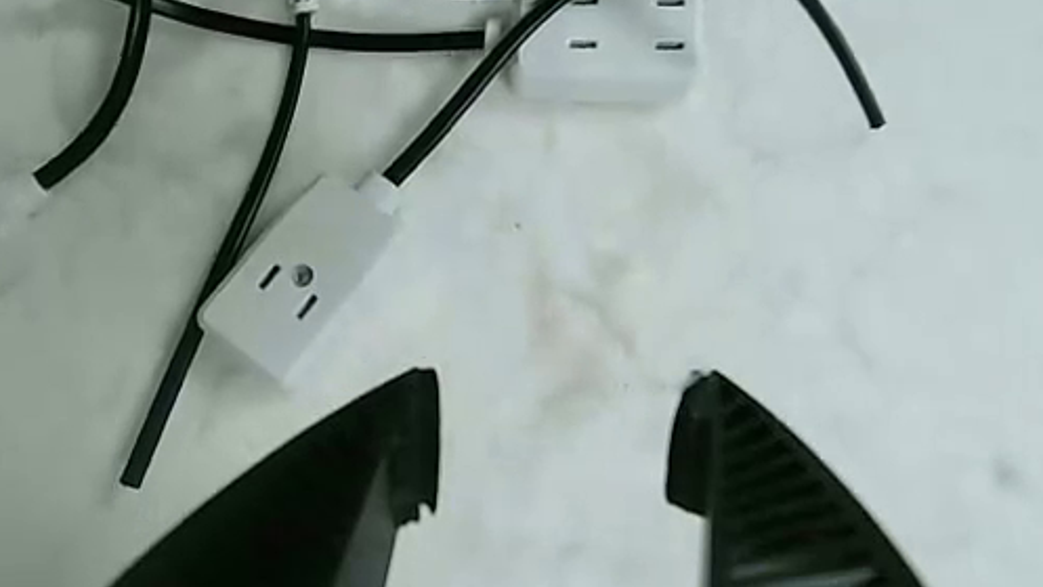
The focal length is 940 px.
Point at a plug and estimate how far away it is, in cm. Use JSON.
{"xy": [301, 273], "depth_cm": 23.0}
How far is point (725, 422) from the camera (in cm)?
12.0
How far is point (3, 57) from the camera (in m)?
0.255
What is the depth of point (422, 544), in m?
0.235
